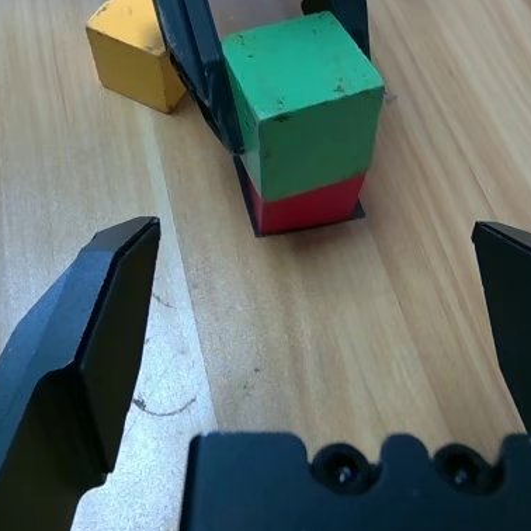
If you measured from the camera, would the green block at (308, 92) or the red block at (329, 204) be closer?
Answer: the green block
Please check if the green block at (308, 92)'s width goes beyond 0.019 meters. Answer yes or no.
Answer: yes
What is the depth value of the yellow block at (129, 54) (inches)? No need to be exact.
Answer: roughly 9 inches
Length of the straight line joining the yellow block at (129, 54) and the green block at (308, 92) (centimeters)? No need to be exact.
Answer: roughly 11 centimeters
